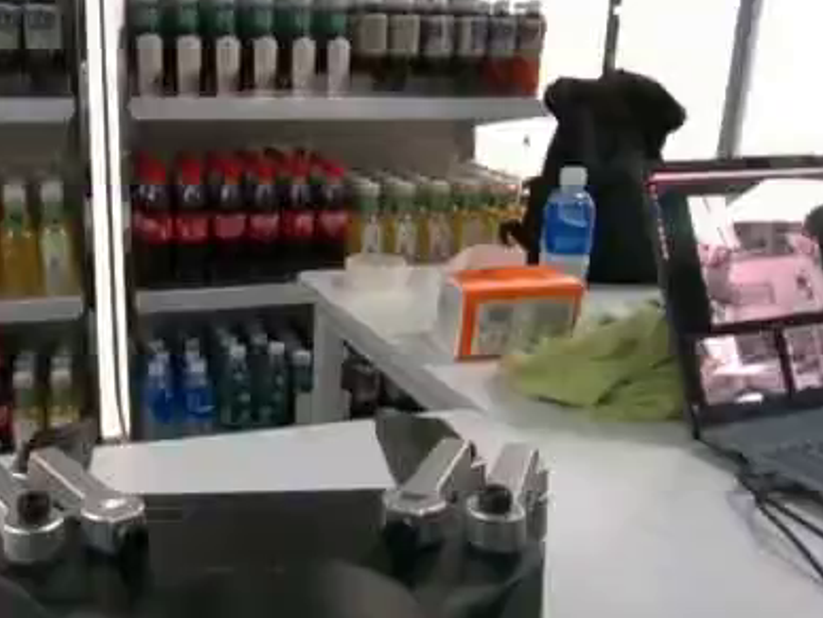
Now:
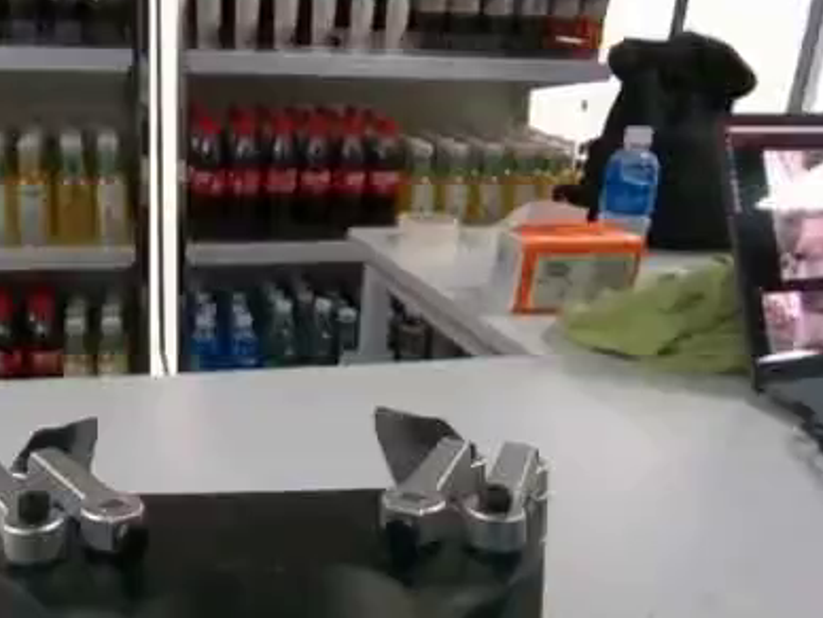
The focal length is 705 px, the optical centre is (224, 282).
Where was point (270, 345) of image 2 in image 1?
[225, 391]
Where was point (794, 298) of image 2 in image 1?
[724, 343]
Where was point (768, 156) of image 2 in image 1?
[692, 202]
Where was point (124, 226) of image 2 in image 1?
[70, 276]
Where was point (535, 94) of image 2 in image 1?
[479, 130]
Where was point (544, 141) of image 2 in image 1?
[489, 176]
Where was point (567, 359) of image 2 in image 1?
[511, 410]
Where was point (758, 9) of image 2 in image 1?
[686, 42]
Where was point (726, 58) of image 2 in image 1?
[656, 95]
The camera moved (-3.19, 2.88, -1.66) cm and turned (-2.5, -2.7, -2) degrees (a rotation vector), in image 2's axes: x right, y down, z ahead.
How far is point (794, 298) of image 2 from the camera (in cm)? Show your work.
In image 1: (724, 343)
Lens distortion: too large to triangulate
Depth ≈ 62.4 cm
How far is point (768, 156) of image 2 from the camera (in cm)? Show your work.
In image 1: (692, 202)
Lens distortion: too large to triangulate
Depth ≈ 63.7 cm
